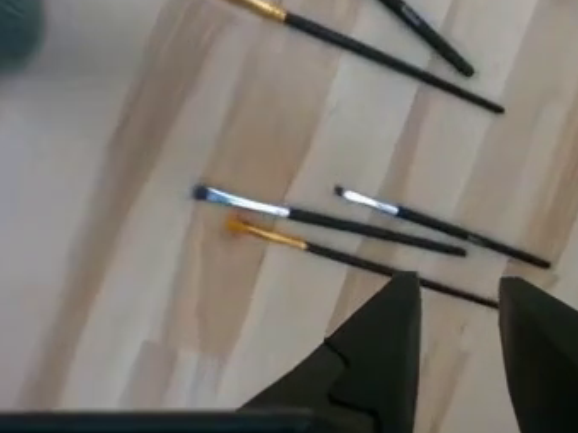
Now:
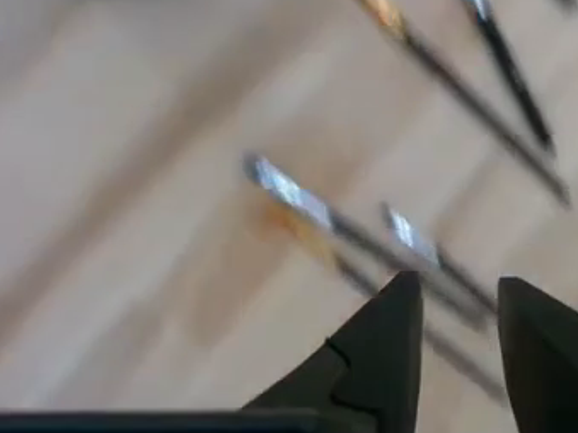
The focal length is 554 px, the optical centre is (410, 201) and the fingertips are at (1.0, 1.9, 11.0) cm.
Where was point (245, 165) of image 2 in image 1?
[195, 194]
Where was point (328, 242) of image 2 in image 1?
[295, 233]
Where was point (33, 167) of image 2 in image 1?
[13, 260]
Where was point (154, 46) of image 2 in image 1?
[69, 119]
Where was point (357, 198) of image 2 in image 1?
[304, 184]
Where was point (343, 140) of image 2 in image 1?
[274, 138]
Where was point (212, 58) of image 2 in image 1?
[125, 110]
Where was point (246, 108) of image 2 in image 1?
[174, 141]
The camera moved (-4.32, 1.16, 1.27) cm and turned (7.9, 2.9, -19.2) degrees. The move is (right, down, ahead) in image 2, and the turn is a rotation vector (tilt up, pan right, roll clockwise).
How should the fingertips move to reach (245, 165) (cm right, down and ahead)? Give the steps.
Same point in image 1: (195, 194)
Lens distortion: small
With the camera's turn undone = (195, 194) rotated by (-7.9, -2.9, 19.2) degrees = (165, 193)
Disparity in x = 165 - 245 = -80 px
Pixels from centre = 165 - 410 = -245 px
Depth = (focal length * move right - pixels from centre * move ahead) / disparity = (554 * (-4.32) - (-245) * 1.27) / (-80) = (-2393.28 - (-311.15)) / (-80) = -2082.13 / (-80) = 26.0 cm
Right of the camera = (x - centre x) * depth / focal length = (245 - 410) * 26.0 / 554 = -7.7 cm
Down from the camera = (y - centre y) * depth / focal length = (165 - 201) * 26.0 / 554 = -1.7 cm
From the fingertips = (right, down, depth) - fingertips = (-7.7, -1.7, 26.0) - (1.0, 1.9, 11.0) = (-8.7, -3.6, 15.0) cm
Between the fingers? no
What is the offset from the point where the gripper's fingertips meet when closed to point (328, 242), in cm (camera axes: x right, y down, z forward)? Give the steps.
Same point in image 1: (295, 233)
Lens distortion: small
With the camera's turn undone = (295, 233) rotated by (-7.9, -2.9, 19.2) degrees = (247, 264)
Disparity in x = 247 - 328 = -81 px
Pixels from centre = 247 - 410 = -163 px
Depth = (focal length * move right - pixels from centre * move ahead) / disparity = (554 * (-4.32) - (-163) * 1.27) / (-81) = (-2393.28 - (-207.01)) / (-81) = -2186.27 / (-81) = 27.0 cm
Right of the camera = (x - centre x) * depth / focal length = (328 - 410) * 27.0 / 554 = -4.0 cm
Down from the camera = (y - centre y) * depth / focal length = (242 - 201) * 27.0 / 554 = 2.0 cm
From the fingertips = (right, down, depth) - fingertips = (-4.0, 2.0, 27.0) - (1.0, 1.9, 11.0) = (-5.0, 0.1, 16.0) cm
Between the fingers? no
